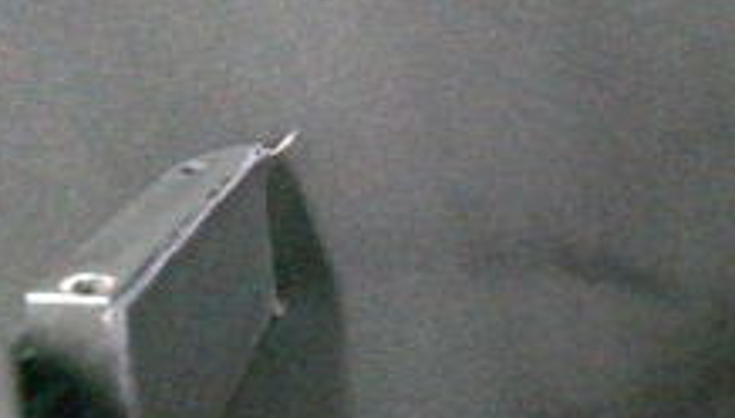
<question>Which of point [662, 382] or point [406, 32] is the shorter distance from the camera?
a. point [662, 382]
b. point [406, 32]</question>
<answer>a. point [662, 382]</answer>
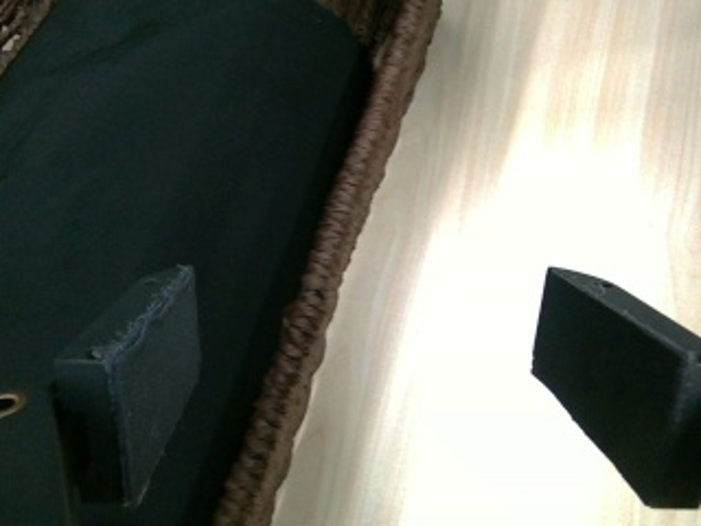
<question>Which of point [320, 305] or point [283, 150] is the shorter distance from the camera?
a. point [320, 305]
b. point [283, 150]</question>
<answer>a. point [320, 305]</answer>
